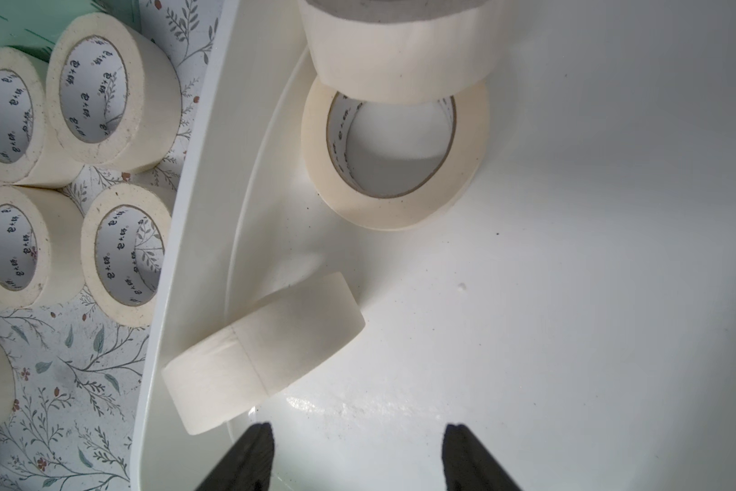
Question: The art tape roll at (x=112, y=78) would fall on which page of a book spread, left or right, if the image is printed as-is? Return JSON.
Answer: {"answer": "left"}

Question: To keep clear of the art tape roll, which way should the gripper head, right or left, from the camera's view? Return JSON.
Answer: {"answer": "right"}

